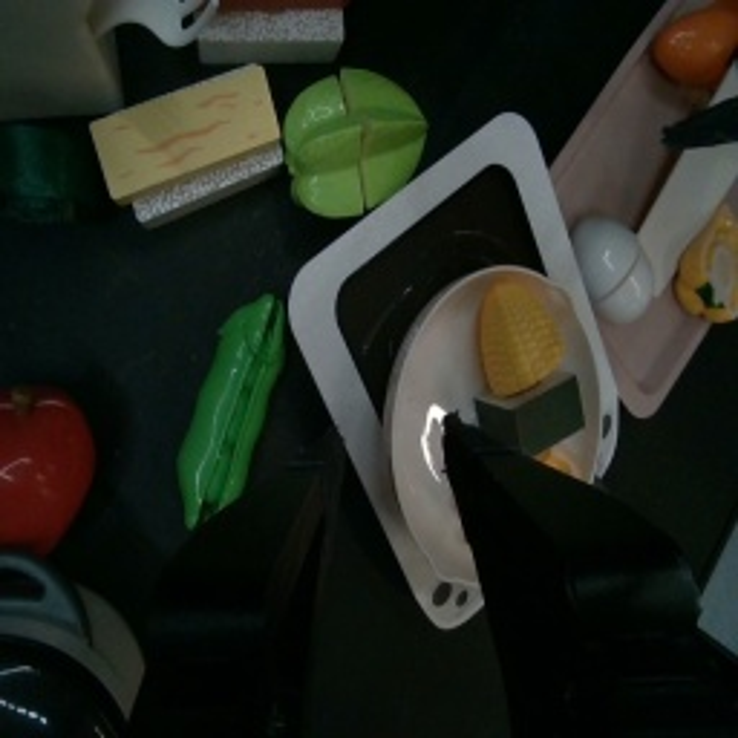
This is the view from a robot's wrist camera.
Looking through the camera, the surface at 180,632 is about 0.070 m away.
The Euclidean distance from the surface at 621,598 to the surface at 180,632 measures 0.070 m.
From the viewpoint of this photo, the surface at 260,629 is 0.070 m away.
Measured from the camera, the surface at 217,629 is 0.070 m away.
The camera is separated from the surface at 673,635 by 0.072 m.
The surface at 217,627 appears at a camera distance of 0.070 m.
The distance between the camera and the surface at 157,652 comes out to 0.070 m.
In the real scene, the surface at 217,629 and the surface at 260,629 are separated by 0.007 m, point to point.
